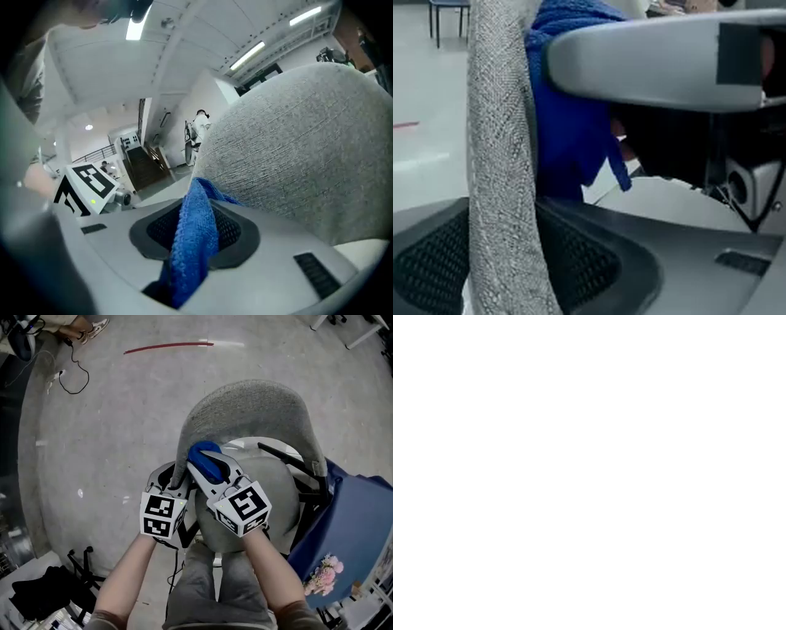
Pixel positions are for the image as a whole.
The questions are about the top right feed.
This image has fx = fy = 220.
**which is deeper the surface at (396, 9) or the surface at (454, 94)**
surface at (396, 9)

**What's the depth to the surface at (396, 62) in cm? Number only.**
107.2

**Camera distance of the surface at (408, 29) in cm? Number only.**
152.8

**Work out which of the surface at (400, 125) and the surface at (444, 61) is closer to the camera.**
surface at (400, 125)

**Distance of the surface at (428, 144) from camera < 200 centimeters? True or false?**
true

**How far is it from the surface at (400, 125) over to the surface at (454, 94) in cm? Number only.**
42.3

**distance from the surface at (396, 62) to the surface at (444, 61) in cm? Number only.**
39.5

